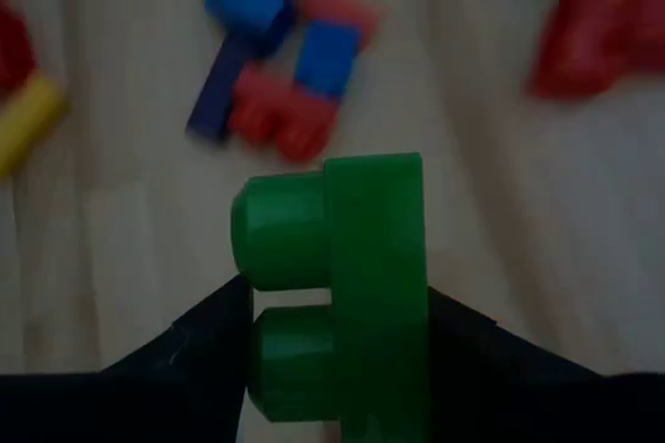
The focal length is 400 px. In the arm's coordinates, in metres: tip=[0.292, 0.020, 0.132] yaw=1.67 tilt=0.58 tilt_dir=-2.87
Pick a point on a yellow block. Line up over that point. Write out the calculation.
Yellow block: at (35, 108)
Spot straight below the gripper: (325, 292)
Gap right in the picture ≈ -0.194 m
Gap up in the picture ≈ 0.126 m
Picture right, in the arm's axes = (cos(yaw), sin(yaw)) = (cos(1.67), sin(1.67)) = (-0.099, 0.995)
Picture up, in the arm's axes = (-sin(yaw), cos(yaw)) = (-0.995, -0.099)
Move = gap right × picture right + gap up × picture up = -0.194 × (-0.099, 0.995) + 0.126 × (-0.995, -0.099) = (-0.106, -0.206) m
Goal = tip + move = (0.292, 0.020) + (-0.106, -0.206) = (0.186, -0.186) m
Length of the move = √((-0.106)² + (-0.206)²) = 0.232 m
Lined up before moving (within 0.02 m)? 0.232 ≥ 0.02, so no
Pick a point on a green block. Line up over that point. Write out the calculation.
Green block: at (328, 227)
Spot straight below the gripper: (325, 292)
Gap right in the picture ≈ 0.001 m
Gap up in the picture ≈ 0.012 m
Picture right, in the arm's axes = (cos(yaw), sin(yaw)) = (cos(1.67), sin(1.67)) = (-0.099, 0.995)
Picture up, in the arm's axes = (-sin(yaw), cos(yaw)) = (-0.995, -0.099)
Move = gap right × picture right + gap up × picture up = 0.001 × (-0.099, 0.995) + 0.012 × (-0.995, -0.099) = (-0.012, 0.000) m
Goal = tip + move = (0.292, 0.020) + (-0.012, 0.000) = (0.280, 0.020) m
Length of the move = √((-0.012)² + 0.000²) = 0.012 m
Lined up before moving (within 0.02 m)? 0.012 < 0.02, so yes
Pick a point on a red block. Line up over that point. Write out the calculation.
Red block: at (278, 111)
Spot straight below the gripper: (325, 292)
Gap right in the picture ≈ -0.028 m
Gap up in the picture ≈ 0.111 m
Picture right, in the arm's axes = (cos(yaw), sin(yaw)) = (cos(1.67), sin(1.67)) = (-0.099, 0.995)
Picture up, in the arm's axes = (-sin(yaw), cos(yaw)) = (-0.995, -0.099)
Move = gap right × picture right + gap up × picture up = -0.028 × (-0.099, 0.995) + 0.111 × (-0.995, -0.099) = (-0.108, -0.039) m
Goal = tip + move = (0.292, 0.020) + (-0.108, -0.039) = (0.184, -0.019) m
Length of the move = √((-0.108)² + (-0.039)²) = 0.115 m
Lined up before moving (within 0.02 m)? 0.115 ≥ 0.02, so no
